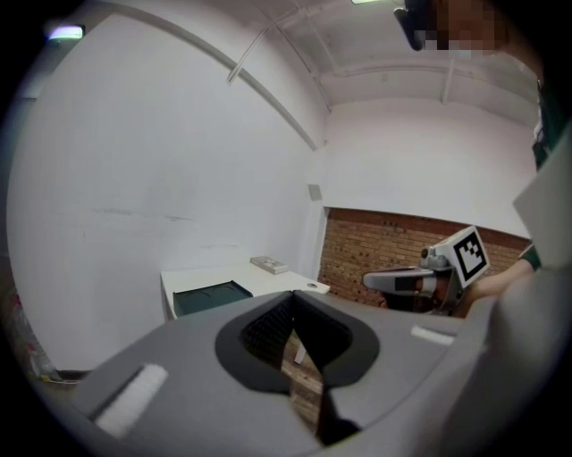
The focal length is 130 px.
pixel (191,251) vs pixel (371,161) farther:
pixel (371,161)
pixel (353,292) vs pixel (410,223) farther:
pixel (353,292)
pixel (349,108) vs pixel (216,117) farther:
pixel (349,108)
